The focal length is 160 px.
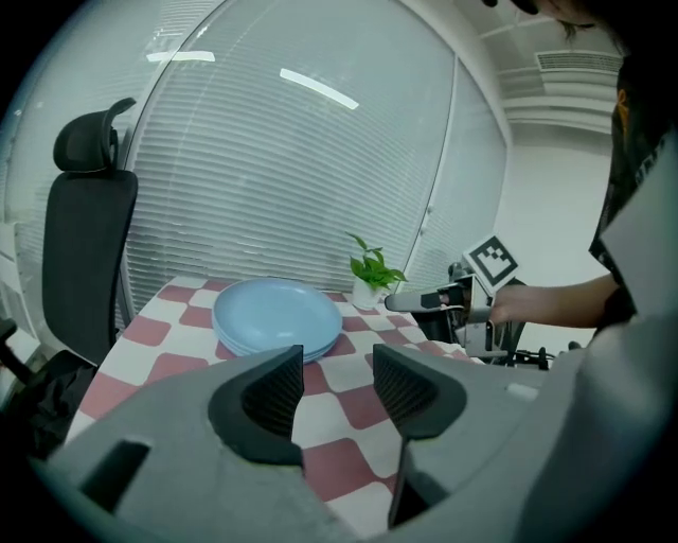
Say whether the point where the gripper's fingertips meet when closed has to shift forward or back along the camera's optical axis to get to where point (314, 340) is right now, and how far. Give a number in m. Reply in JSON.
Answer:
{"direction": "forward", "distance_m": 0.186}

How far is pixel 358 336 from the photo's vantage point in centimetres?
36.5

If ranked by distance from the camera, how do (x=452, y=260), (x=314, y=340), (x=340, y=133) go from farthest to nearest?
(x=452, y=260)
(x=340, y=133)
(x=314, y=340)

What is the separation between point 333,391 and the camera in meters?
0.209

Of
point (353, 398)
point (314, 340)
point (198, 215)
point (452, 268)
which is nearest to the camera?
point (353, 398)

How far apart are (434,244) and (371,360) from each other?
2.453ft

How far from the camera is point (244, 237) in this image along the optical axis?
16.72 inches

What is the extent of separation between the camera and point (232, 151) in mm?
324

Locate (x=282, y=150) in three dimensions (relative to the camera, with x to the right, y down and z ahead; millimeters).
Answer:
(-161, -337, 378)

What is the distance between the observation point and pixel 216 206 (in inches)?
14.20

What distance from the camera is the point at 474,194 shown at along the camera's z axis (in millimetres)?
834

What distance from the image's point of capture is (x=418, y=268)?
80.1cm

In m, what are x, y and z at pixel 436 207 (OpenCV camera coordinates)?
(0.493, -0.310, 0.703)

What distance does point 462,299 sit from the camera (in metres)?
0.180

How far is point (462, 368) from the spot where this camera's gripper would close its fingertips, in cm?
7.6

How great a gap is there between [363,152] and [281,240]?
0.409 metres

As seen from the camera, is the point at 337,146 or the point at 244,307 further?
the point at 337,146

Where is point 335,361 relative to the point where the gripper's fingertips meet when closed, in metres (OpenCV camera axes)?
(-0.015, 0.118, 0.162)

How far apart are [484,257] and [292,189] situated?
475 mm

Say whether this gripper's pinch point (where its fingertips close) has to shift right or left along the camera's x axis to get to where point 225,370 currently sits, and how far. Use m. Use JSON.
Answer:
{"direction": "left", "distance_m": 0.057}

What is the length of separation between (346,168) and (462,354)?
688mm

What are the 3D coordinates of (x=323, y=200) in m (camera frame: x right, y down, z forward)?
(-0.049, -0.217, 0.486)

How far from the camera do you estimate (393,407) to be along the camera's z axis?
66mm

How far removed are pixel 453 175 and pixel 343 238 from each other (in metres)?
0.737

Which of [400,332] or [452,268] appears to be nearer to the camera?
[452,268]

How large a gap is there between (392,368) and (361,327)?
0.354 m

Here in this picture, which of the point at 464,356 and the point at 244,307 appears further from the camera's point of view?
the point at 464,356
